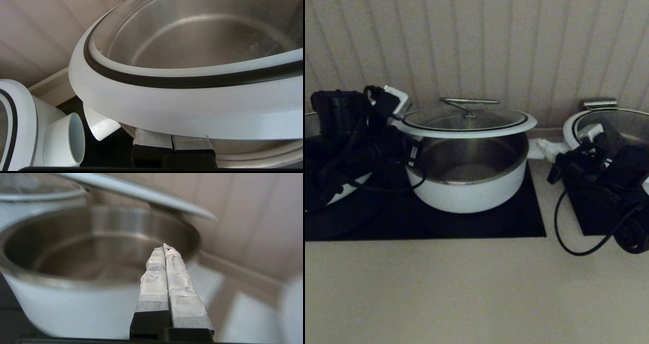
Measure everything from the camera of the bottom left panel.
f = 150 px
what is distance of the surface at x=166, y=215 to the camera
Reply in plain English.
It's 36.5 cm away.

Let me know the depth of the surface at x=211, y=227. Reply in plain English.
The depth is 37.6 cm.

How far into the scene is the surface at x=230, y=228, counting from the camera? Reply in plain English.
That's 34.4 cm.

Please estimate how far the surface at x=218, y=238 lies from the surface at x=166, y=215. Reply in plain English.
I get 14.1 cm.

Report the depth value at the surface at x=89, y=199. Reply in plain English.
Estimated at 57.5 cm.

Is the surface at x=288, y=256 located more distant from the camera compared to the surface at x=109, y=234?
No.

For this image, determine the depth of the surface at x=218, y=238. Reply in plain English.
I'd say 37.1 cm.

